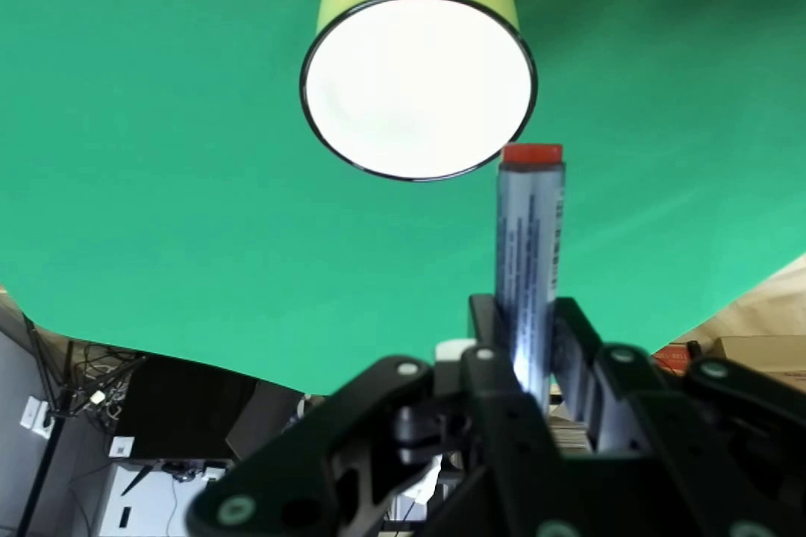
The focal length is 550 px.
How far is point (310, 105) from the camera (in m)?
0.221
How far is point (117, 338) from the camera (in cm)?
60.5
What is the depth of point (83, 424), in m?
2.355
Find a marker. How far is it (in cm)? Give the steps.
Position in the image: (529, 246)
Endpoints: (495, 272), (556, 276)
Span in pixels = √((556 - 495)² + (276 - 272)²) = 61 px
Real span ≈ 1.7 cm
Distance = focal length × real span / span in pixels = 550 × 1.7 / 61 = 15.3 cm
